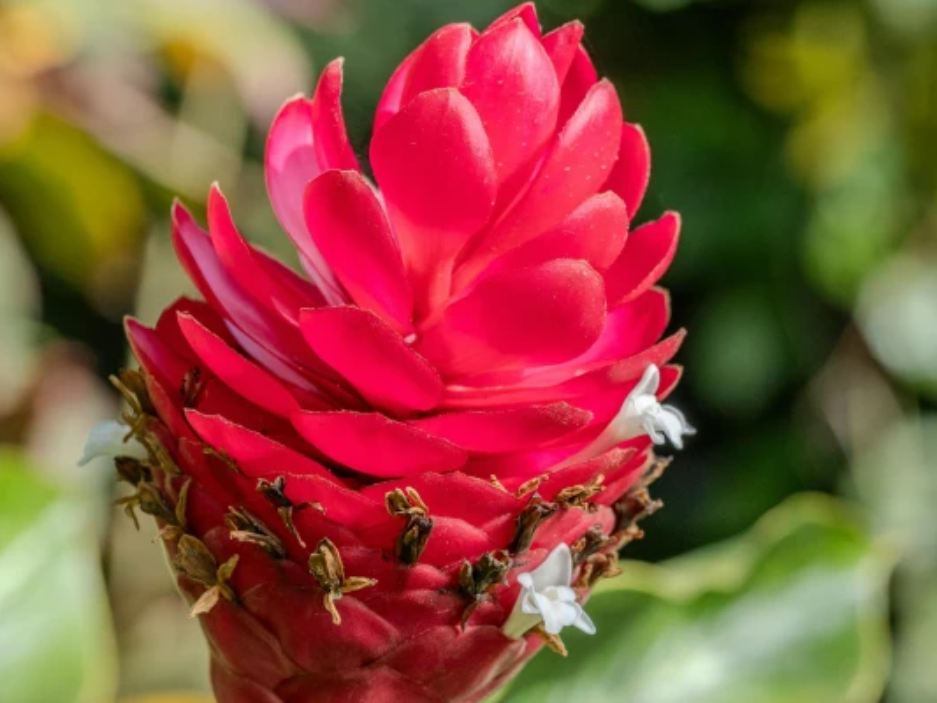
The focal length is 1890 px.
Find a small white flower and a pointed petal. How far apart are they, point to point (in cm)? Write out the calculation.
Small white flower: at (639, 422), depth ≈ 24.0 cm
Pointed petal: at (568, 385), depth ≈ 24.6 cm
Difference across the image ≈ 1.0 cm
Depth difference = 24.6 - 24.0 = 0.6 cm
Total distance = sqrt(difference across the image^2 + depth difference^2) = sqrt(1.0^2 + 0.6^2) = 1.2 cm
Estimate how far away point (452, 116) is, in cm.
23.2
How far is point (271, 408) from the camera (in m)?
0.24
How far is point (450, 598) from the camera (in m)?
0.24
